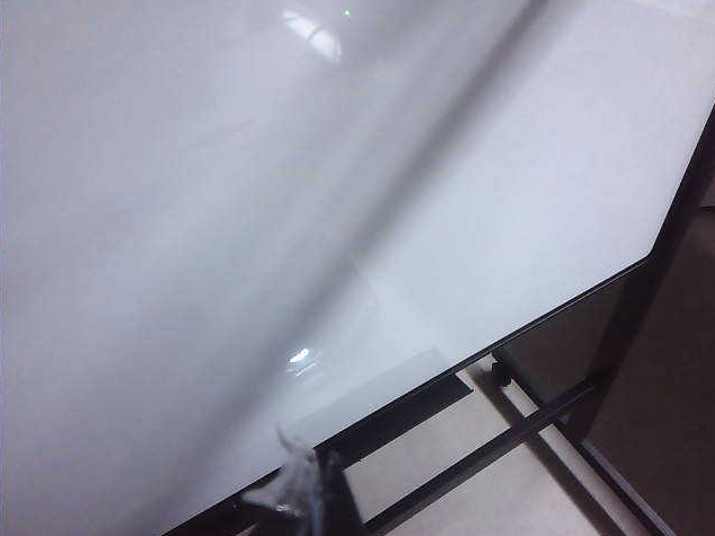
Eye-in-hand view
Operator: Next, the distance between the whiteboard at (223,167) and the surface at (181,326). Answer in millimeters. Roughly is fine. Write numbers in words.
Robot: One hundred twenty-one millimetres
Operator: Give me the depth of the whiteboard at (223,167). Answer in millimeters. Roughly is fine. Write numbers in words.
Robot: Two hundred ninety millimetres
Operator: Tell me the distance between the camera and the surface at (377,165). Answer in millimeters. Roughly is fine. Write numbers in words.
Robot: Three hundred forty-five millimetres
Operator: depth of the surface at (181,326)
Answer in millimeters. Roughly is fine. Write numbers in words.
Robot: Three hundred fifty millimetres
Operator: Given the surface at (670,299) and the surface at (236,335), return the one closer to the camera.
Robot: The surface at (236,335)
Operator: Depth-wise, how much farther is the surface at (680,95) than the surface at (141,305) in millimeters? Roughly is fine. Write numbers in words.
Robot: One hundred forty-seven millimetres
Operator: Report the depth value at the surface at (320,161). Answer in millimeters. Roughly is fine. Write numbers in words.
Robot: Three hundred twenty millimetres
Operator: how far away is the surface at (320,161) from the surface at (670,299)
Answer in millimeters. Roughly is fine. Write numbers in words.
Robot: One thousand four hundred fifty-four millimetres
